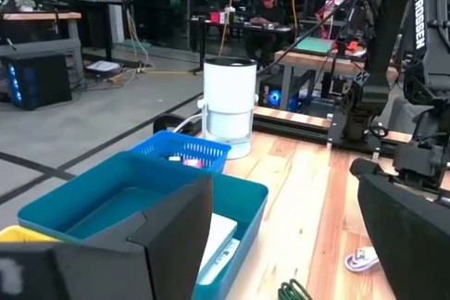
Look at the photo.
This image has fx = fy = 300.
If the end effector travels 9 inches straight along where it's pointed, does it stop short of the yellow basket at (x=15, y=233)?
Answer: no
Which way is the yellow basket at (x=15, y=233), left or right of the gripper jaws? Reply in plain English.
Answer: Compared with the jaws, the yellow basket at (x=15, y=233) is off to the left.
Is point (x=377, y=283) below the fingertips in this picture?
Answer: Yes.
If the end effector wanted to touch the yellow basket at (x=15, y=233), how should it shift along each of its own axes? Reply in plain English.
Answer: In the end effector's own frame, reaching the yellow basket at (x=15, y=233) takes a move of 10.7 inches to the left, 5.9 inches down and 6.5 inches forward.
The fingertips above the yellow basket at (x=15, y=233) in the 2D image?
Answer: Yes.
